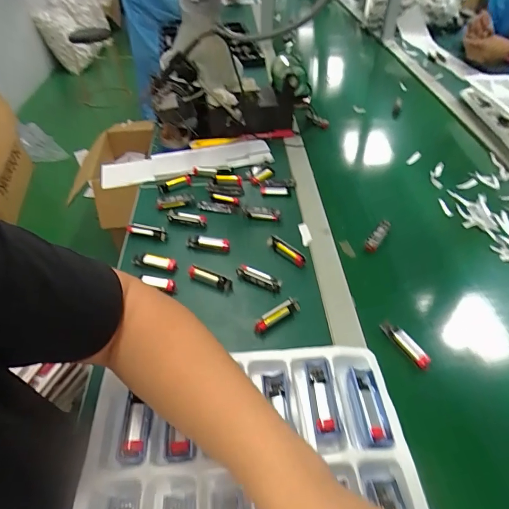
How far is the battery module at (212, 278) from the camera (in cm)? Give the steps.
Edges: (188, 269), (232, 287)
Real size ≈ 6.8 cm
Size in pixels = √((232 − 188)² + (287 − 269)²) = 48 px
Focal length ≈ 360 px
Distance = focal length × real size / size in pixels = 360 × 6.8 / 48 = 51.0 cm
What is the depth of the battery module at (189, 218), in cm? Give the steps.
Edges: (167, 216), (207, 222)
Real size ≈ 6.7 cm
Size in pixels = √((207 − 167)² + (222 − 216)²) = 40 px
Distance = focal length × real size / size in pixels = 360 × 6.7 / 40 = 60.3 cm
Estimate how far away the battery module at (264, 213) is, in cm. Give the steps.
Edges: (243, 211), (280, 215)
Real size ≈ 6.3 cm
Size in pixels = √((280 − 243)² + (215 − 211)²) = 37 px
Distance = focal length × real size / size in pixels = 360 × 6.3 / 37 = 61.3 cm
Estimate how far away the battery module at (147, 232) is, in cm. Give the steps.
Edges: (127, 227), (166, 236)
Real size ≈ 6.5 cm
Size in pixels = √((166 − 127)² + (236 − 227)²) = 40 px
Distance = focal length × real size / size in pixels = 360 × 6.5 / 40 = 58.5 cm
